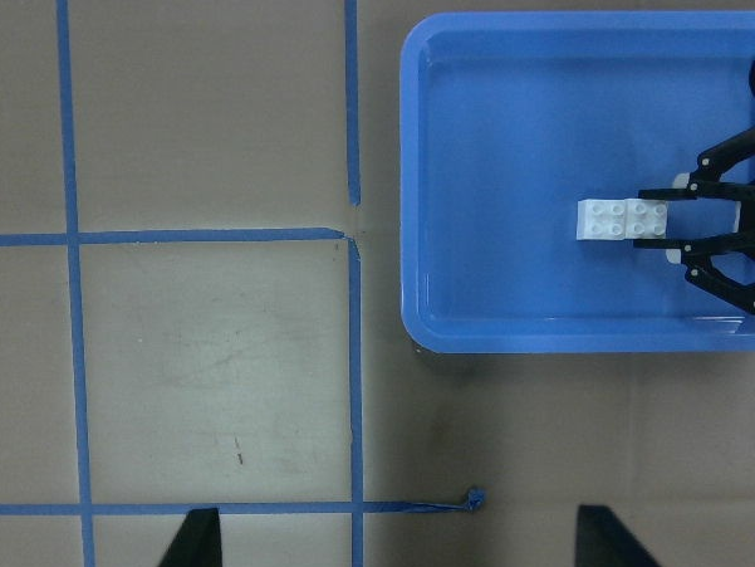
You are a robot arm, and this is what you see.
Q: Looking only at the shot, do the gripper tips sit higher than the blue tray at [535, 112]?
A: no
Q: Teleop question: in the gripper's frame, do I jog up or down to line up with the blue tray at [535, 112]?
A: up
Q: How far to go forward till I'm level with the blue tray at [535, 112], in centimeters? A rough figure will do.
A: 34 cm
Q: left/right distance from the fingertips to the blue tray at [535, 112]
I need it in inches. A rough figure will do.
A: 5 in to the right
